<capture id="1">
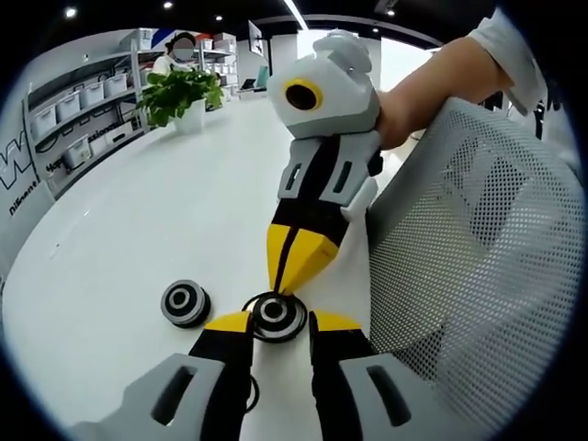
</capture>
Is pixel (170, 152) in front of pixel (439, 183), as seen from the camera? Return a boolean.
false

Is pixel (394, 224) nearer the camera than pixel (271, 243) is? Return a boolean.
false

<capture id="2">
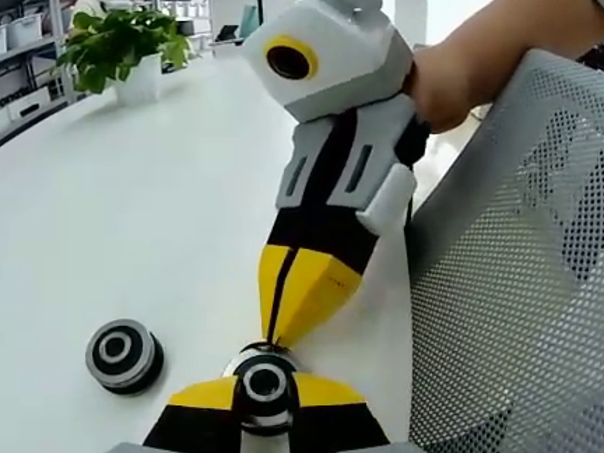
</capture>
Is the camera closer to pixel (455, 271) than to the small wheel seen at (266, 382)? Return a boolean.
false

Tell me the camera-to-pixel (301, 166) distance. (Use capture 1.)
About 6.1 inches from the camera.

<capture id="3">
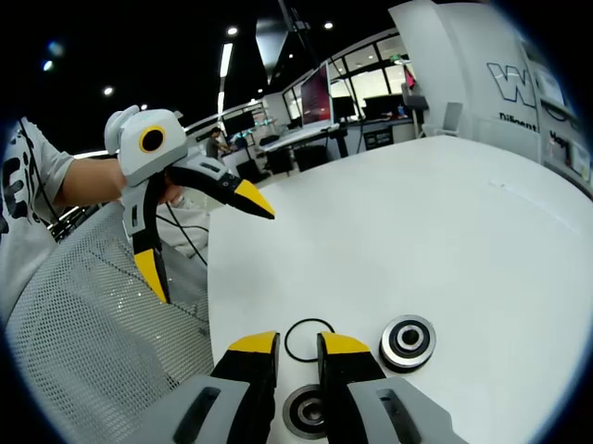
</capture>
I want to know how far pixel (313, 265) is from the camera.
That's 8.9 inches.

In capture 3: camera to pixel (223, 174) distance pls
Approximately 7.3 inches.

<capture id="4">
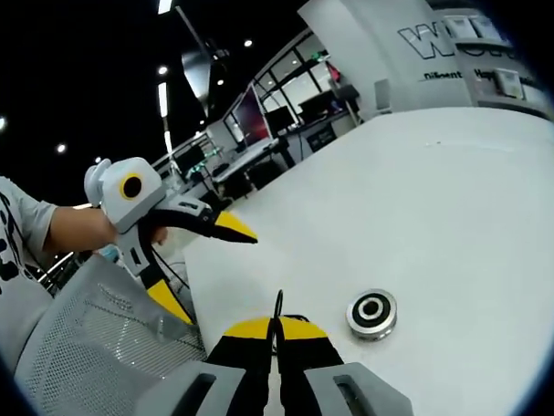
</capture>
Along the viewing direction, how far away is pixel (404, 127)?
Roughly 21.1 inches from the viewpoint.

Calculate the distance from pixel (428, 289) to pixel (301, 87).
Just about 159.7 inches.

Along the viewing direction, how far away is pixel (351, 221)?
The depth is 10.3 inches.

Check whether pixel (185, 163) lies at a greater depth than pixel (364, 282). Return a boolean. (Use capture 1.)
true

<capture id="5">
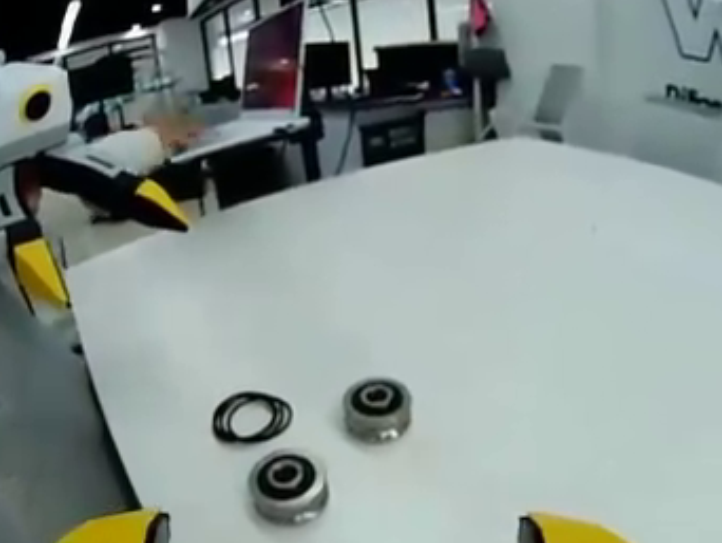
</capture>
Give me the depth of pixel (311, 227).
Roughly 23.6 inches.

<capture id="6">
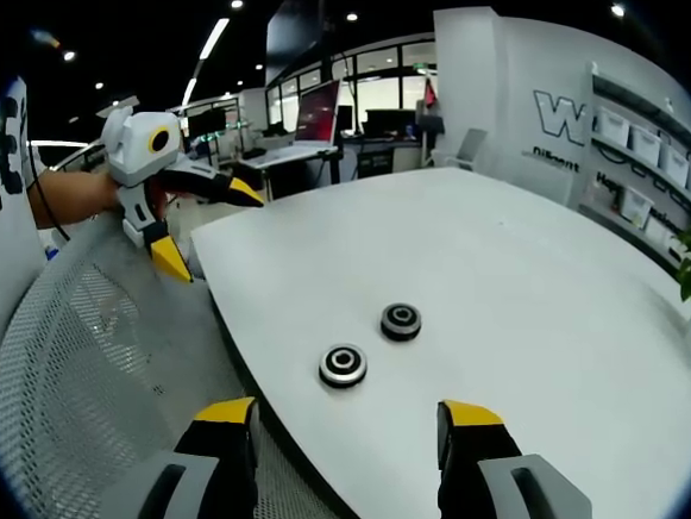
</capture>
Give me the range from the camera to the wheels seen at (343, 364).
Somewhere near 8.0 inches.

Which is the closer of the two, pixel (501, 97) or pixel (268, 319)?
Pixel (268, 319), I think.

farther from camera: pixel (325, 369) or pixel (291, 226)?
My answer is pixel (291, 226).

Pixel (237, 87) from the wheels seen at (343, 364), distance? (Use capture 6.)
My estimate is 218.9 inches.

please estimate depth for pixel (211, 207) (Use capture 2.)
Roughly 10.2 inches.

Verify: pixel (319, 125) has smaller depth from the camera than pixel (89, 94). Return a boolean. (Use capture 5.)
true

